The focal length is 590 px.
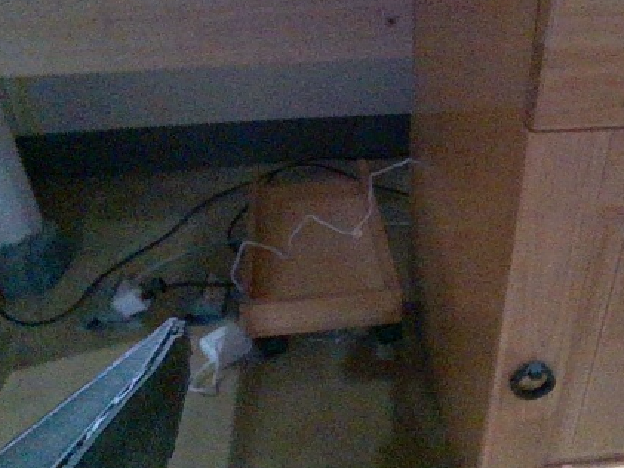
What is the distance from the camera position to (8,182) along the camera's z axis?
3.676 feet

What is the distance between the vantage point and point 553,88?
14.45 inches

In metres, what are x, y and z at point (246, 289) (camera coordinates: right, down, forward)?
(-0.112, 0.097, 1.059)

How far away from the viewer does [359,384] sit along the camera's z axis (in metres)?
0.989

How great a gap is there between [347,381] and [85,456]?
95.3cm

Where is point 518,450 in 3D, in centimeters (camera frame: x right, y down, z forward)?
(20.5, 21.7, 57.6)

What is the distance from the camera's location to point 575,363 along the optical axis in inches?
20.12

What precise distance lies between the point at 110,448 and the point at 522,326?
0.458 meters

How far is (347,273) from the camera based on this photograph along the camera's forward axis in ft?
3.550

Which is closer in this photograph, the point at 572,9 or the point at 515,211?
the point at 572,9

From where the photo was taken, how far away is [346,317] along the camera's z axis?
952 millimetres

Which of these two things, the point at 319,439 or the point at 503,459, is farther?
the point at 319,439

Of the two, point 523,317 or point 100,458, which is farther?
point 523,317

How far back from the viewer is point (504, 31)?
0.406 meters

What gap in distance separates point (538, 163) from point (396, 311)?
22.88 inches

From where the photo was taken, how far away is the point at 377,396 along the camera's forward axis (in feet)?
3.156

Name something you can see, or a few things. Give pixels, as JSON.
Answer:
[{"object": "small wooden trolley", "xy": [320, 255]}]

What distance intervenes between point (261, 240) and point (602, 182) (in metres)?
0.847
